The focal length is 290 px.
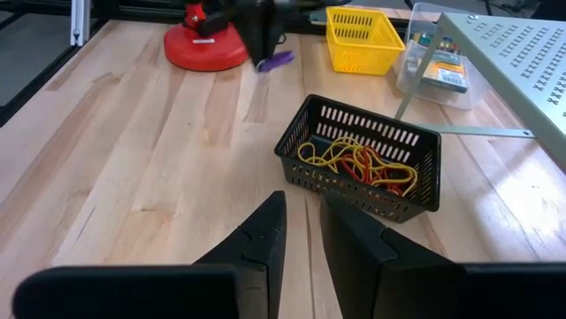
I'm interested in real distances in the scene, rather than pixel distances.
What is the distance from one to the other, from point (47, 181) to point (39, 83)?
0.192 metres

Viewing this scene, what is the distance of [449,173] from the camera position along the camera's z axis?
0.349m

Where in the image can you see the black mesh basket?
[361,157]

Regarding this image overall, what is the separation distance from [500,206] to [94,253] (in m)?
0.419

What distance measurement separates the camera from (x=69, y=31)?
51.4 cm

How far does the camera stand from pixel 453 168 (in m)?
0.354

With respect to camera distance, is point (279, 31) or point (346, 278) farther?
point (279, 31)

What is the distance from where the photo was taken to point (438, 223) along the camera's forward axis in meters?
0.299

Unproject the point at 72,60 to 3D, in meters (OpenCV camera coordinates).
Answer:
(-0.330, -0.150, 0.447)

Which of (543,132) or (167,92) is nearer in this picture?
(543,132)

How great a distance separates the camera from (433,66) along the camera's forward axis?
17.69 inches

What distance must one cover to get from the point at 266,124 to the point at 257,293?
343 millimetres

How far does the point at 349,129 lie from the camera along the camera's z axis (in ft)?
1.137

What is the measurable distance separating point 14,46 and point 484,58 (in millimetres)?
655

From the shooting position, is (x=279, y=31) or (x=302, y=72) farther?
(x=302, y=72)

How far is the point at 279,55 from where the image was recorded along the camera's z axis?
0.347m

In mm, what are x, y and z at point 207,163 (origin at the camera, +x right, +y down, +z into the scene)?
(-85, 8, 329)

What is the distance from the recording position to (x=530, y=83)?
0.207m
